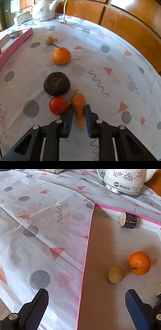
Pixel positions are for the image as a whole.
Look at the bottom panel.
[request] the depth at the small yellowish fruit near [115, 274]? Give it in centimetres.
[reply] Its depth is about 17.7 centimetres.
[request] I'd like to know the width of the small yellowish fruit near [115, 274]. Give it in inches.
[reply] I'd say 1.0 inches.
